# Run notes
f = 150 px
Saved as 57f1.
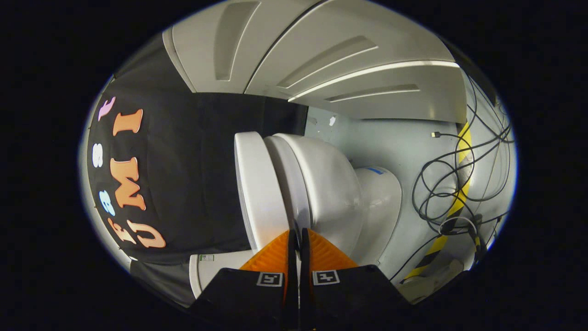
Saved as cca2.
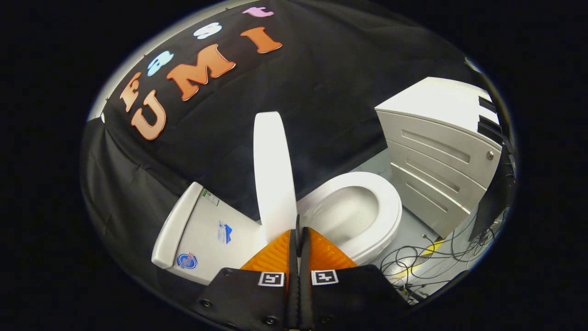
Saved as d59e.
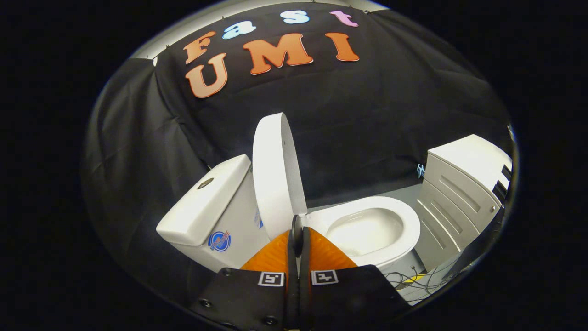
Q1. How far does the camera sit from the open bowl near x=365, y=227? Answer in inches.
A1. 19.4 inches

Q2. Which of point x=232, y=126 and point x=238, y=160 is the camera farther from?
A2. point x=232, y=126

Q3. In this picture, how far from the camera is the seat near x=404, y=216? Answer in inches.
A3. 15.3 inches

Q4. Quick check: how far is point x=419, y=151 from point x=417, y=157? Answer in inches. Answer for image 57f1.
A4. 0.5 inches

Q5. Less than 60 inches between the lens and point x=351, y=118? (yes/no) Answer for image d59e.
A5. yes

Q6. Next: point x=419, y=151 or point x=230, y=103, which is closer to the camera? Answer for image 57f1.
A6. point x=419, y=151

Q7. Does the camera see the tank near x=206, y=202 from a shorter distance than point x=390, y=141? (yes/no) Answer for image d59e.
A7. yes

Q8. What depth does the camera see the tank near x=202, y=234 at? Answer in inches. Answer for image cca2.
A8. 11.9 inches

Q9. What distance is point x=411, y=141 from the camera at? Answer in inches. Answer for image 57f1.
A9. 8.8 inches

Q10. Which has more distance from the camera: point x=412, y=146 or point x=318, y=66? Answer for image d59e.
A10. point x=412, y=146

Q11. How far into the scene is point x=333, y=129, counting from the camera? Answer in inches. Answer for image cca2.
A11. 39.0 inches

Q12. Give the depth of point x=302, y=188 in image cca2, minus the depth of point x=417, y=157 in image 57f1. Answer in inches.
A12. 39.5 inches

